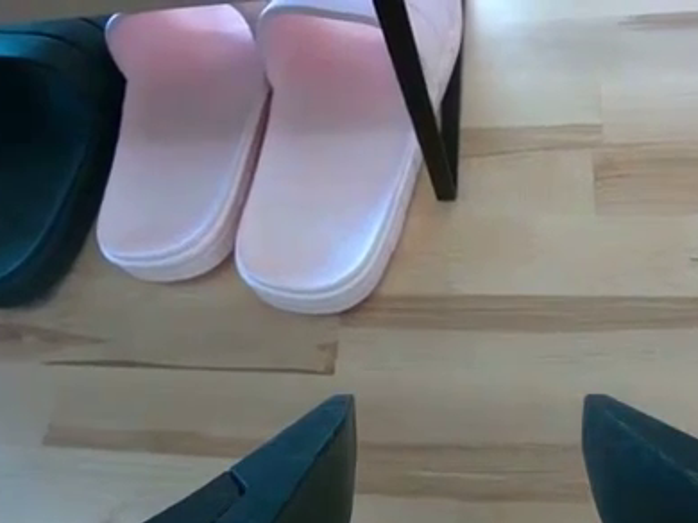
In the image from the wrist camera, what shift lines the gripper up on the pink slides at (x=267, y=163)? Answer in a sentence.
Shift 9.6cm left and 2.6cm up.
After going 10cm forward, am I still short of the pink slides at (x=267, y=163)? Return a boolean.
True
